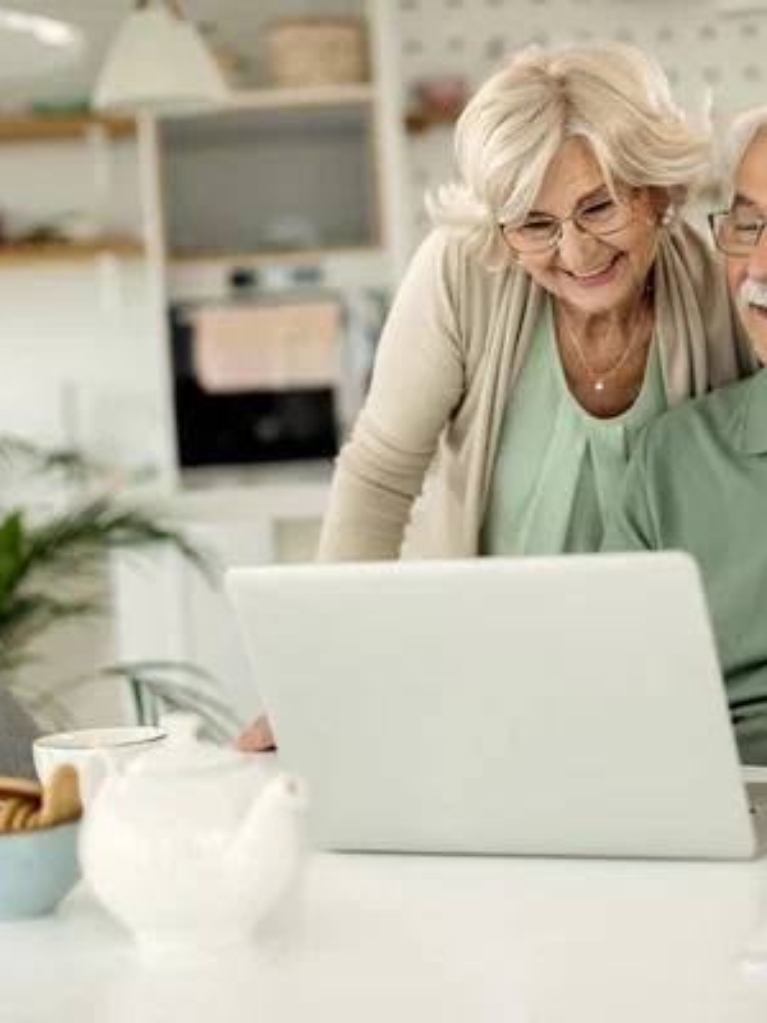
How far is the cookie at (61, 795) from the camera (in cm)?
133.9
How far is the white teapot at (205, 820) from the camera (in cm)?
120.8
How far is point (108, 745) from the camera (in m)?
1.529
